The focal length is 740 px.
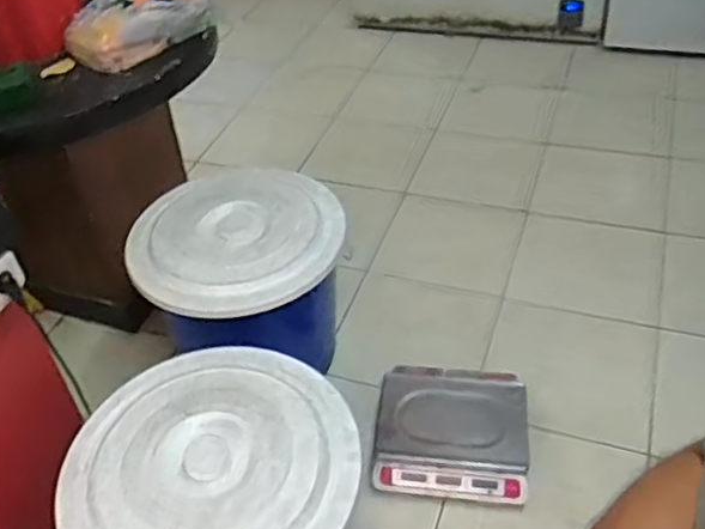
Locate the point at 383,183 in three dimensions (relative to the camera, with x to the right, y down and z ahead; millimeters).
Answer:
(103, -271, 2487)

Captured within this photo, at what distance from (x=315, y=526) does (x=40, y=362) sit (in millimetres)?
552

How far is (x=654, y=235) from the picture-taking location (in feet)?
7.673

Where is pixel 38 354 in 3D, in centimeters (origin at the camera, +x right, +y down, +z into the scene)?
(-54.8, 15.8, 128.4)

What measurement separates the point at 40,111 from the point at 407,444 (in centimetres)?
107.9

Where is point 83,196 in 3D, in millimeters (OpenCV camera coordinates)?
(-706, -177, 1917)

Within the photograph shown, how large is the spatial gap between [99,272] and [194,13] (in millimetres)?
779

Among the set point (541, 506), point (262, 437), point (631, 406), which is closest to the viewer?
point (262, 437)

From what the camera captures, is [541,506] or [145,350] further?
[145,350]

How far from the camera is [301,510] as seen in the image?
3.928ft

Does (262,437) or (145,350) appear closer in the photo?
(262,437)

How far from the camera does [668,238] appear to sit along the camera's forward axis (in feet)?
7.644

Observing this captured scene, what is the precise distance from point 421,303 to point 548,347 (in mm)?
371

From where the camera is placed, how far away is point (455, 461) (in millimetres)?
1637

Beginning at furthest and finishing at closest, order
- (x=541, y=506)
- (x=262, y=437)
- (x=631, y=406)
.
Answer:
(x=631, y=406) > (x=541, y=506) > (x=262, y=437)

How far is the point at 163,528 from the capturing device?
3.907 ft

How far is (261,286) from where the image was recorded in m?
1.618

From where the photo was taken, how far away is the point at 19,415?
4.175 feet

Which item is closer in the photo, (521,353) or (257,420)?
(257,420)

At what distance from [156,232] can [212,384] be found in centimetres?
48.9

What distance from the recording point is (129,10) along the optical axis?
67.08 inches

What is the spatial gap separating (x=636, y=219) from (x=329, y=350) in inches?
42.25

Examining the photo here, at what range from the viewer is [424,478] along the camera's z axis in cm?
165.8
